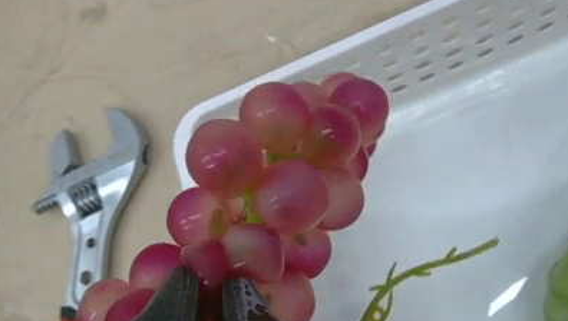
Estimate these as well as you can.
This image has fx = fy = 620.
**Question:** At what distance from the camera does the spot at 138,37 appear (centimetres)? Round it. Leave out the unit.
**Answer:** 41

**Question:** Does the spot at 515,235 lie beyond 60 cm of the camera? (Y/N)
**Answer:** N

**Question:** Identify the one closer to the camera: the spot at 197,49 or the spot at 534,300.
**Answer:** spot at 534,300

